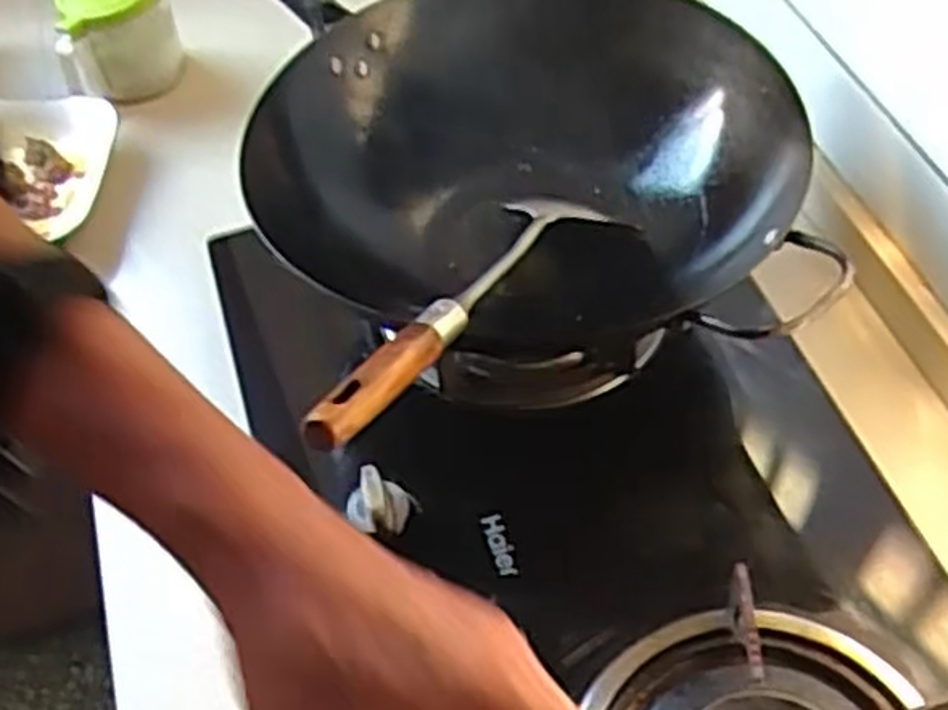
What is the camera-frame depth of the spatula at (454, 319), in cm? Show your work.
Edge pixels: (303, 432), (595, 210)
Physical span across the view: about 20.2 cm
Span in pixels = sqrt((595 - 303)^2 + (432 - 210)^2) = 367 px
Focal length: about 1010 px
Depth = focal length * physical span / span in pixels = 1010 * 20.2 / 367 = 55.6 cm
